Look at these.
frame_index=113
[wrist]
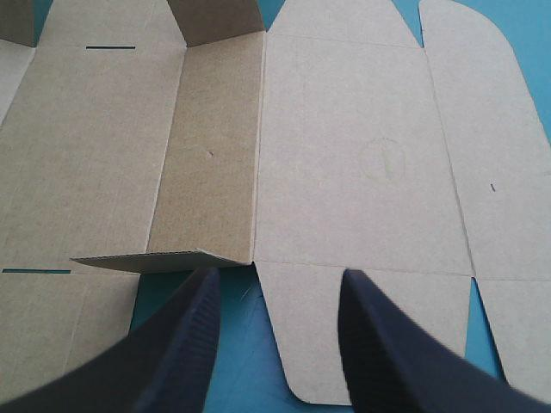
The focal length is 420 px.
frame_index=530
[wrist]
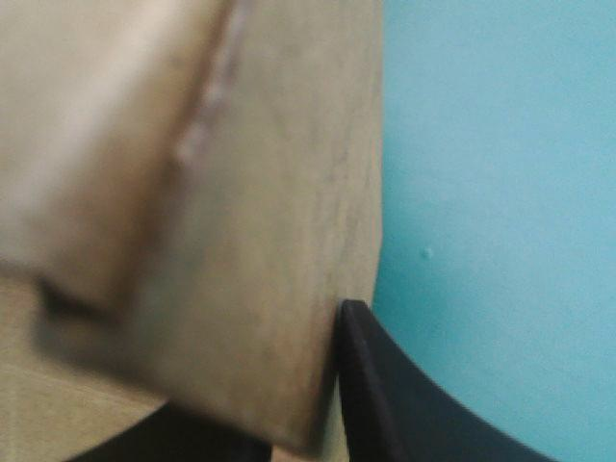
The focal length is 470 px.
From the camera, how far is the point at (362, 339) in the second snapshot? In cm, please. 9.7 cm.
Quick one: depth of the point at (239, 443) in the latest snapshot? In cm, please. 6.3 cm.
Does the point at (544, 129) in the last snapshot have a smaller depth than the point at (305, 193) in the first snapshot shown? Yes.
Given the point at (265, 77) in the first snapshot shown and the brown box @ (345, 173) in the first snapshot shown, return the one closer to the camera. The brown box @ (345, 173) in the first snapshot shown.
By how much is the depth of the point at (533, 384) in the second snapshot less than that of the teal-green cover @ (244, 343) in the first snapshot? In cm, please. 10.4 cm.
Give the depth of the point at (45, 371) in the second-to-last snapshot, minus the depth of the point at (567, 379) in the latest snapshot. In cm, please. 10.2 cm.
